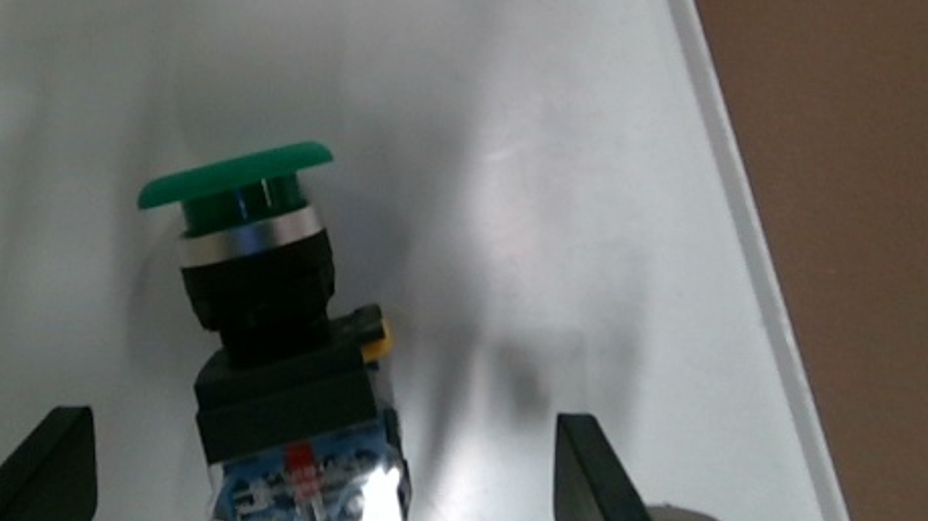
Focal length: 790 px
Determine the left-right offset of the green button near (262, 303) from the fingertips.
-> Left: 1.2 centimeters
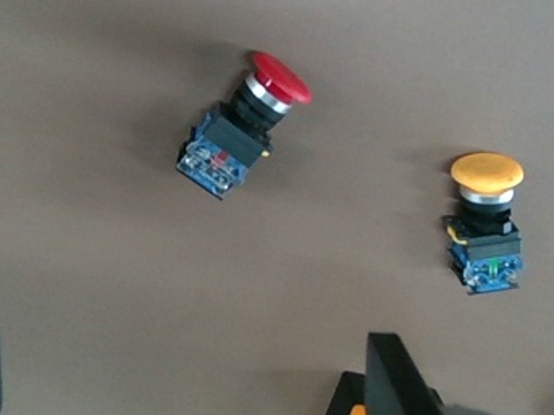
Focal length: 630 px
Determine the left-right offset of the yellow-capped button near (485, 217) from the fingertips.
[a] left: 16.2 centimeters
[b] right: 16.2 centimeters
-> b
